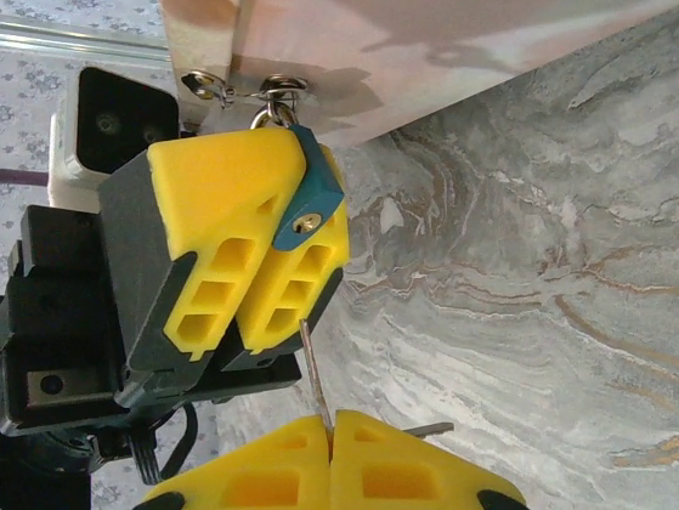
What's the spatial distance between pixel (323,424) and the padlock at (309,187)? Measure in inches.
2.2 inches
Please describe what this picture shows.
Two robotic grippers with yellow fingers are working above a marbled grey surface, one holding a padlock attached to metal rings on a panel and the other holding a thin metal item.
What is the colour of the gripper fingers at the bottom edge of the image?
Yellow, with black parts
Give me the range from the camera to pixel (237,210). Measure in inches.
4.3 inches
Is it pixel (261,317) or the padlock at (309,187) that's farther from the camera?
pixel (261,317)
